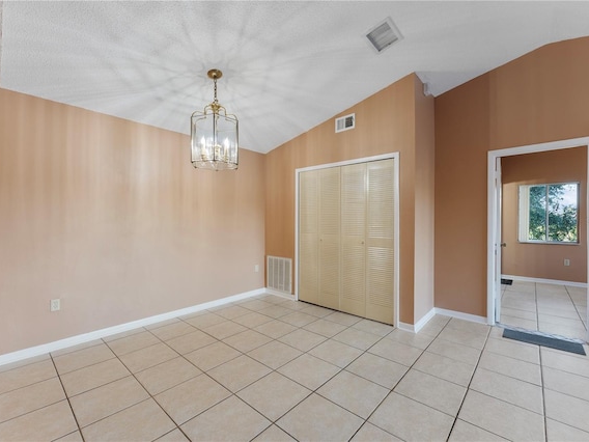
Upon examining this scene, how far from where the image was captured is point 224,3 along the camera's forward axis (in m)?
1.97

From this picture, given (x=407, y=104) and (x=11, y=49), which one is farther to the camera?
(x=407, y=104)

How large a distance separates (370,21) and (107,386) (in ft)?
12.3

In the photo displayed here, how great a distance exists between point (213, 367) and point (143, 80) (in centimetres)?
284

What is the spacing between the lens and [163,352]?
2.81m

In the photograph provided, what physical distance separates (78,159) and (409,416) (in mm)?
3896

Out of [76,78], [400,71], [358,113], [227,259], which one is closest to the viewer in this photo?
[76,78]

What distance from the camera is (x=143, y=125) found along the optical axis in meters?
3.48

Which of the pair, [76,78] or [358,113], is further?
[358,113]

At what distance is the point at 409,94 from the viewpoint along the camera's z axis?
3266 millimetres

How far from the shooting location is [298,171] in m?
4.54

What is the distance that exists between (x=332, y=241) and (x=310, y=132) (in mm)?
1747

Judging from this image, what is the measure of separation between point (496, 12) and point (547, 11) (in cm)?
55

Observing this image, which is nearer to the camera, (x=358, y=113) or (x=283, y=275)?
(x=358, y=113)

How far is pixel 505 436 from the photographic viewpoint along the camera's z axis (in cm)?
173

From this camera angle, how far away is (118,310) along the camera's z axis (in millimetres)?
3275

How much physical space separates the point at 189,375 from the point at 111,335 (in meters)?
1.44

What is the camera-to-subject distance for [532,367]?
2.52m

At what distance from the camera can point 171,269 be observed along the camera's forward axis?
148 inches

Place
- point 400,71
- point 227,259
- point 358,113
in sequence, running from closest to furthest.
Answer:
1. point 400,71
2. point 358,113
3. point 227,259

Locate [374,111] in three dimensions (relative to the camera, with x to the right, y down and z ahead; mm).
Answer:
(1038, -1415, 3588)

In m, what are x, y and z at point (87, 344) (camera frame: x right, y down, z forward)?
(-2.24, 1.34, 2.95)

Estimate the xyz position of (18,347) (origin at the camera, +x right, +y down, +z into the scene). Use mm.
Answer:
(-2668, 1217, 2629)
